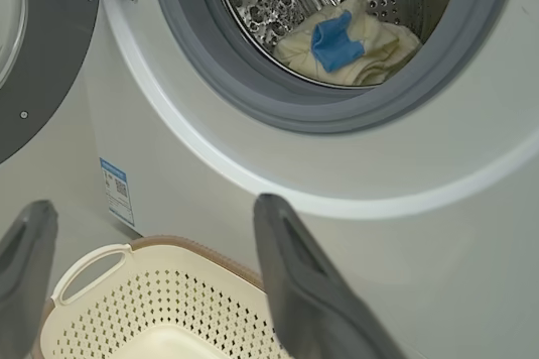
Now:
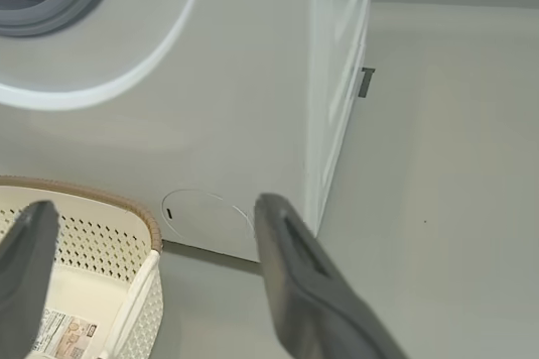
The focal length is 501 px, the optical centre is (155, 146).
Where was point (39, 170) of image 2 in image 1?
[226, 247]
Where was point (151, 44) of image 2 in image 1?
[425, 185]
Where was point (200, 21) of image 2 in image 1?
[508, 189]
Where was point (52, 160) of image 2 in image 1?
[247, 244]
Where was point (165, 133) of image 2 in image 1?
[396, 273]
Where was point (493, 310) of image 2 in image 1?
out of view
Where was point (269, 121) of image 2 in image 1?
out of view
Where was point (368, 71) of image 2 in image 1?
out of view
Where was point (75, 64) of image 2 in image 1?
[320, 168]
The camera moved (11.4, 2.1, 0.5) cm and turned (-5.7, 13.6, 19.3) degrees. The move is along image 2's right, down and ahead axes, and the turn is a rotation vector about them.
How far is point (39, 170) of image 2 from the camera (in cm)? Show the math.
Match in image 1: (226, 247)
Lens distortion: small
Corrected for the turn = (226, 247) rotated by (5.7, -13.6, -19.3) degrees = (129, 187)
Parallax in x = 129 - 39 = 90 px
Pixels from centre = 129 - 155 = -26 px
Depth = (focal length × move right - pixels from centre × move ahead) / parallax = (501 × 11.4 - (-26) × 0.5) / 90 = (5711.4 - (-13)) / 90 = 5724.4 / 90 = 63.6 cm
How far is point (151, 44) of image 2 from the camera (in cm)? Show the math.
Match in image 1: (425, 185)
Lens distortion: small
Corrected for the turn = (425, 185) rotated by (5.7, -13.6, -19.3) degrees = (279, 70)
Parallax in x = 279 - 151 = 128 px
Pixels from centre = 279 - 155 = 124 px
Depth = (focal length × move right - pixels from centre × move ahead) / parallax = (501 × 11.4 - 124 × 0.5) / 128 = (5711.4 - 62) / 128 = 5649.4 / 128 = 44.1 cm
